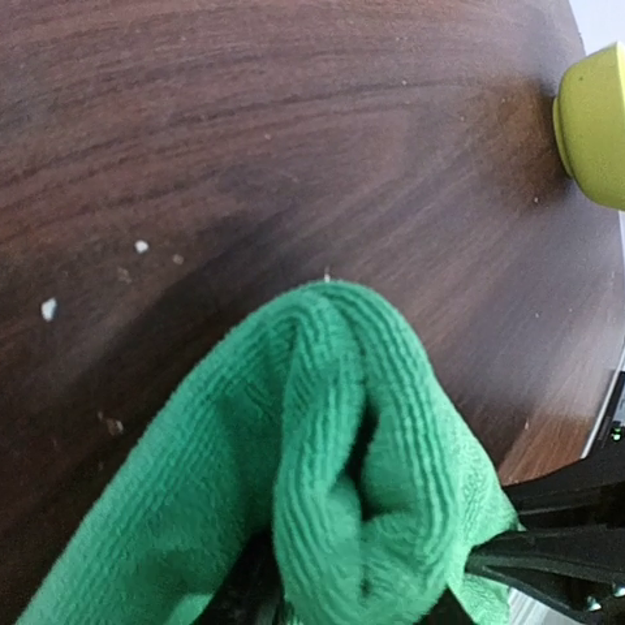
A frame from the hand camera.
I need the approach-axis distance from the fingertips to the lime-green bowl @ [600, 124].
Roughly 15.4 cm.
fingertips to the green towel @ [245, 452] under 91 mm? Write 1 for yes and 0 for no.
1
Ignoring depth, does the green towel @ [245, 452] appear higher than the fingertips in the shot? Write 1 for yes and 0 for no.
1.
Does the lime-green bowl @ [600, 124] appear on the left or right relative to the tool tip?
Hmm, right.
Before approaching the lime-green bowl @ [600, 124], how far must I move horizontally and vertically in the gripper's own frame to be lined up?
Go 14.3 cm to the right and 10.8 cm up.
